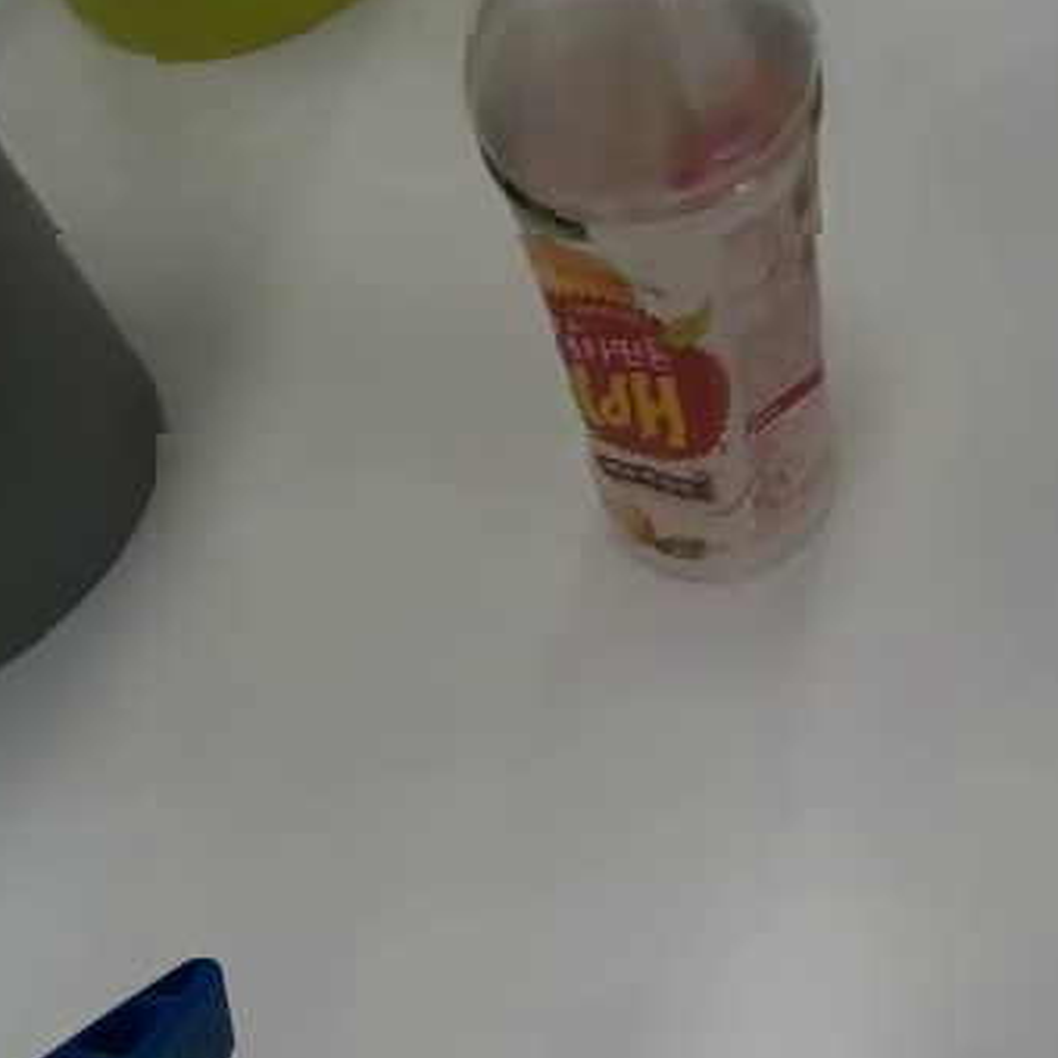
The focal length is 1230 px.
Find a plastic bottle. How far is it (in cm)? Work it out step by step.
Location: (660, 170)
Edges: (473, 119), (819, 108)
Span in pixels = √((819 - 473)² + (119 - 108)²) = 346 px
True span ≈ 6.4 cm
Depth = focal length · true span / span in pixels = 1230 · 6.4 / 346 = 22.8 cm
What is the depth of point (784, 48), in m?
0.217
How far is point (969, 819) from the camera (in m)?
0.311
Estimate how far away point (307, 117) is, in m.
0.452
